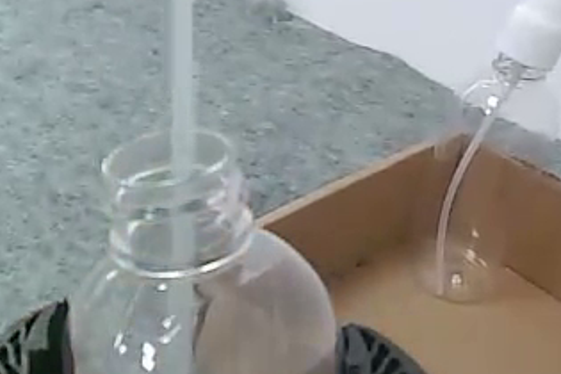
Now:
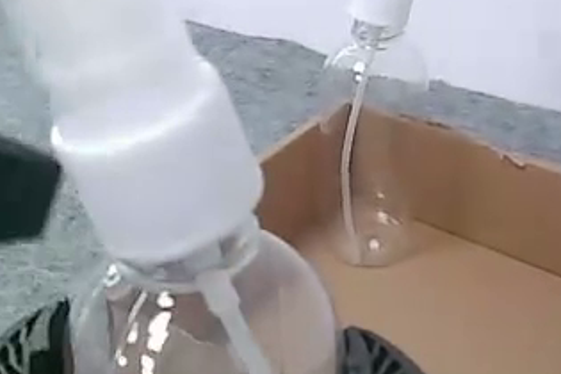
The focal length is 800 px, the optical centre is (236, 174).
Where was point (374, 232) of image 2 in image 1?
[459, 268]
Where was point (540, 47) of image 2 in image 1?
out of view
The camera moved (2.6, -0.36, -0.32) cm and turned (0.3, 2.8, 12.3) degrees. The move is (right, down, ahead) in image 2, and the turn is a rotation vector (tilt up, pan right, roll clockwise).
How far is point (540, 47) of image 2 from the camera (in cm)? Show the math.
Match in image 1: out of view, so can't triangulate
Estimated depth ≈ 50.0 cm
